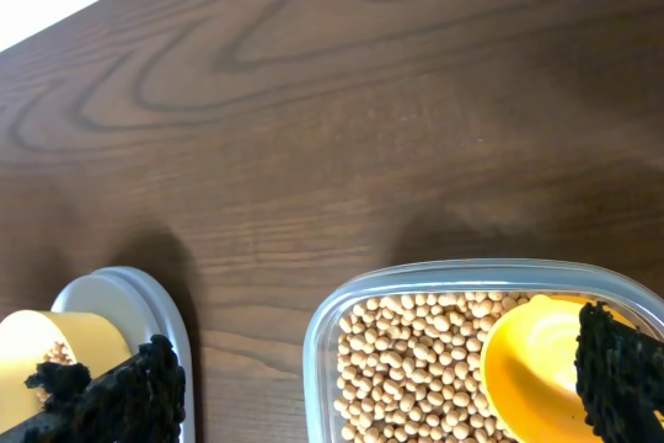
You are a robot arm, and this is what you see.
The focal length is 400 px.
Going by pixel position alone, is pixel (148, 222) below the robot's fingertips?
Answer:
No.
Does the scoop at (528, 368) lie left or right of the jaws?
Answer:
Right.
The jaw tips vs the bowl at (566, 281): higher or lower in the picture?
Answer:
Lower.
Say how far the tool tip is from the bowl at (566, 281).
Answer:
~3.8 inches.
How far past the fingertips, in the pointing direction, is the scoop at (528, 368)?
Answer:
~2.4 inches.
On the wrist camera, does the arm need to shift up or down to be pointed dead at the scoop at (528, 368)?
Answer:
Down.
